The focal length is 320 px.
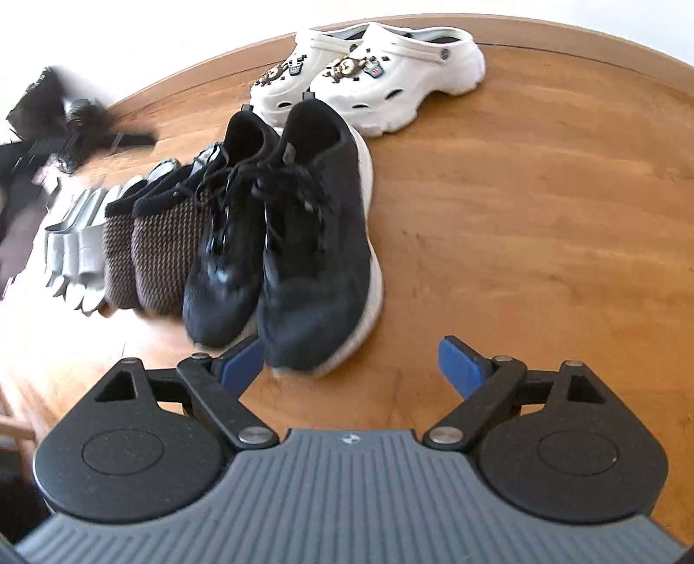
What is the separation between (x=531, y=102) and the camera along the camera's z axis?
357 mm

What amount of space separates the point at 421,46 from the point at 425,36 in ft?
0.33

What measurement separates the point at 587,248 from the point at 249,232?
1.167 feet

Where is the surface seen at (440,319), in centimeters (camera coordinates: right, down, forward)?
(8.9, 4.8, 29.0)

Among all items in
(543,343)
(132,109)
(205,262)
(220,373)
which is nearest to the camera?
(220,373)

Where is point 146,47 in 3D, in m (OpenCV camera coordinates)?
(-0.579, -0.643, 0.607)

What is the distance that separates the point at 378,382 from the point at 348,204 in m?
0.17

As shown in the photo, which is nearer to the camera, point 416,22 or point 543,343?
point 543,343

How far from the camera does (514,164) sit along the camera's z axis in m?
0.33

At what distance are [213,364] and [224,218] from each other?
0.26 meters

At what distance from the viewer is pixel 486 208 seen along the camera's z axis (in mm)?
318

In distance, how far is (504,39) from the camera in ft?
1.36

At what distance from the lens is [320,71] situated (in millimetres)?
407

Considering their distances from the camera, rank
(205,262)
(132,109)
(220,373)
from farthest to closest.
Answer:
(132,109), (205,262), (220,373)

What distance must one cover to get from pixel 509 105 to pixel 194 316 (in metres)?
0.49

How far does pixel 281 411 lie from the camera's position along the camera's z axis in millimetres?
303

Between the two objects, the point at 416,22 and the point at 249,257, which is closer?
the point at 249,257

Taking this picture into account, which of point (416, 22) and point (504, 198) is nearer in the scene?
point (504, 198)

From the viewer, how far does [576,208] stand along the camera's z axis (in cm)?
28.1

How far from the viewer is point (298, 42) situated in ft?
1.36

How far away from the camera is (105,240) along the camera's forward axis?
1.301ft

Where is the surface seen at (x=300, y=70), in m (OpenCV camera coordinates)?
(-0.068, -0.291, 0.397)

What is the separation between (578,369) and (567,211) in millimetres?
285
